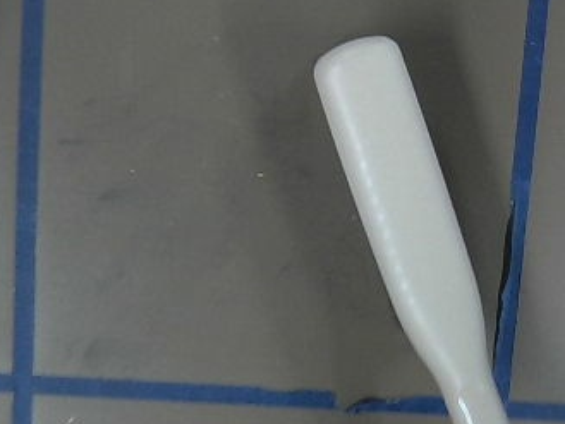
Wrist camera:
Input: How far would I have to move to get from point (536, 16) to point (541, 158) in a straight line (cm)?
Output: 7
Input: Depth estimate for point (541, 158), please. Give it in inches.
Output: 15
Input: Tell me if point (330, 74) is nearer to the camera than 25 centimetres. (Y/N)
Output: N
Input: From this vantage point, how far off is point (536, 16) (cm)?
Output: 38
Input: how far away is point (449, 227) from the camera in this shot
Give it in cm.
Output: 34
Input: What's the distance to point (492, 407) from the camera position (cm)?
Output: 34
